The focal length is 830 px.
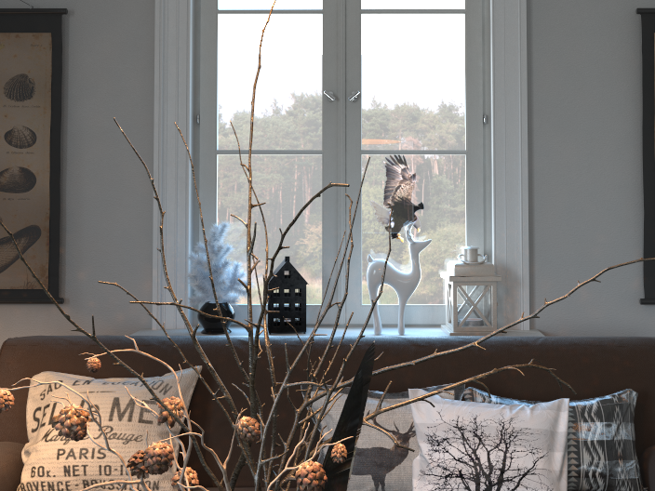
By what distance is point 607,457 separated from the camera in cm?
232

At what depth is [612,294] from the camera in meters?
3.12

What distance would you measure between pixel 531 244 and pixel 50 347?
69.1 inches

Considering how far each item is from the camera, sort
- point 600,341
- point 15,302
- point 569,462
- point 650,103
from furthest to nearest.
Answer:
1. point 15,302
2. point 650,103
3. point 600,341
4. point 569,462

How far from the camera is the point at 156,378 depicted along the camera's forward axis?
2532mm

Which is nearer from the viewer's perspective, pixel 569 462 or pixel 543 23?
pixel 569 462

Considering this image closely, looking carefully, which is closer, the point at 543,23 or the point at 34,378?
the point at 34,378

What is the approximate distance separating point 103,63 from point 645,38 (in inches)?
81.4

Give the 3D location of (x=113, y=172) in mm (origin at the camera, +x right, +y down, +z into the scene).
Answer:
(-831, -284, 3242)

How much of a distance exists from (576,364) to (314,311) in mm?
1095

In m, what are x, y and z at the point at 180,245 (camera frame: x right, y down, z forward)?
(-0.56, 0.00, 3.22)

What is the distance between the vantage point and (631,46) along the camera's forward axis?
308 centimetres

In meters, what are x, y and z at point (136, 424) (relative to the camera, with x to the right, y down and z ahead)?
(-0.55, 0.52, 2.43)

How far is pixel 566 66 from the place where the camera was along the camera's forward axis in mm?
3096

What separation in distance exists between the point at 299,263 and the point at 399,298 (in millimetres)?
460

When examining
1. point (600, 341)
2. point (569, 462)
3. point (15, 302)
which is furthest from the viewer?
point (15, 302)

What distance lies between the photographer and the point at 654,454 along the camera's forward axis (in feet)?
7.94

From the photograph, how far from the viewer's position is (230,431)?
8.48 ft

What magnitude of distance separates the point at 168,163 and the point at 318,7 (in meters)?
0.84

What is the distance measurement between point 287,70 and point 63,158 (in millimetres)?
933

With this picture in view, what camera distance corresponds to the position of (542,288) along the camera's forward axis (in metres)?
3.14

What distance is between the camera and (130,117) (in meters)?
3.23

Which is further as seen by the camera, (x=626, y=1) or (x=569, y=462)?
(x=626, y=1)
